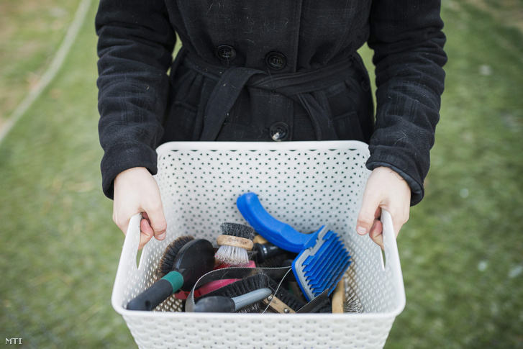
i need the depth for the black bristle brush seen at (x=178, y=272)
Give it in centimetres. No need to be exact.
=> 61 cm
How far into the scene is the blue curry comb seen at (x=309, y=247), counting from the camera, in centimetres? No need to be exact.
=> 68 cm
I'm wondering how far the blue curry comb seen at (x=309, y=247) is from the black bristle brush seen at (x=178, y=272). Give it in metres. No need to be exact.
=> 0.16 m
